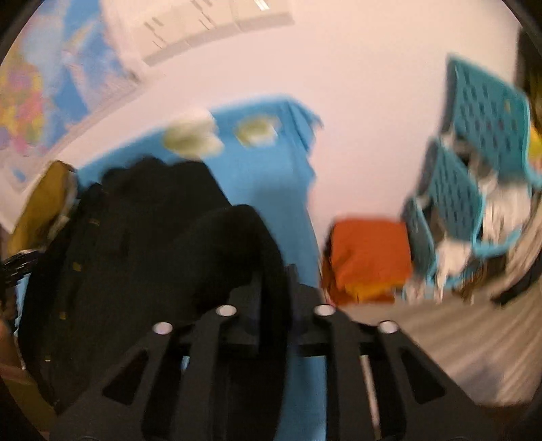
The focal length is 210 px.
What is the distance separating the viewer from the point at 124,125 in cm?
31.3

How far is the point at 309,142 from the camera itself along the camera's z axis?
1.143ft

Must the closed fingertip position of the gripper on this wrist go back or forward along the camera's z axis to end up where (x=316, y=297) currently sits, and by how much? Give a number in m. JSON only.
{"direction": "back", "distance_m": 0.039}

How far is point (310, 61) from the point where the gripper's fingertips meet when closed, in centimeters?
35.9

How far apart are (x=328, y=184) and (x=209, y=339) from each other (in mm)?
486

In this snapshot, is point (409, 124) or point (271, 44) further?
point (409, 124)

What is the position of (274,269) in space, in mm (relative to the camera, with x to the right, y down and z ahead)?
(1, 26, 111)

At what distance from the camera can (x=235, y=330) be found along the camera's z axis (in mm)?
70

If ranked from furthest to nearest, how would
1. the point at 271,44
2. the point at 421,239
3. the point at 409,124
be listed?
the point at 421,239, the point at 409,124, the point at 271,44

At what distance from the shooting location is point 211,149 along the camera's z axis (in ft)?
1.323

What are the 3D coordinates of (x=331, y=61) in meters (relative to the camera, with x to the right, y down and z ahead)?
(0.105, -0.284, 0.280)

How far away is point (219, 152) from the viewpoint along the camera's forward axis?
400mm

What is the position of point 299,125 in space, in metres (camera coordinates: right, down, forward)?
(0.047, -0.171, 0.340)

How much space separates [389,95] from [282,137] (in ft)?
0.806

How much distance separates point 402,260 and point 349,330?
606mm

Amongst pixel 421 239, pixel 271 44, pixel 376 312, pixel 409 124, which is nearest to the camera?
pixel 271 44

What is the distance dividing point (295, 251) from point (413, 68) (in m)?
0.432

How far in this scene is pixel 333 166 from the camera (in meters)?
0.462

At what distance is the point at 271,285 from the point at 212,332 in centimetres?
4.5

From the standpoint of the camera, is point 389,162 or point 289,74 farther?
point 389,162

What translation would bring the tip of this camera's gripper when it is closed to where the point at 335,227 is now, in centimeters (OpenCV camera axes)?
(18.9, -1.9, 48.5)

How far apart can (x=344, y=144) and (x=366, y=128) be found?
63 millimetres

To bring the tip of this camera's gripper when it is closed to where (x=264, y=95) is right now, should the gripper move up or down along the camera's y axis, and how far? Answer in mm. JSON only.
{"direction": "up", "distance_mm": 270}

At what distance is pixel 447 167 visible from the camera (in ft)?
1.143

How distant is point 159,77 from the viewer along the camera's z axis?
276mm

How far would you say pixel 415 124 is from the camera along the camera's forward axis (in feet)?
1.193
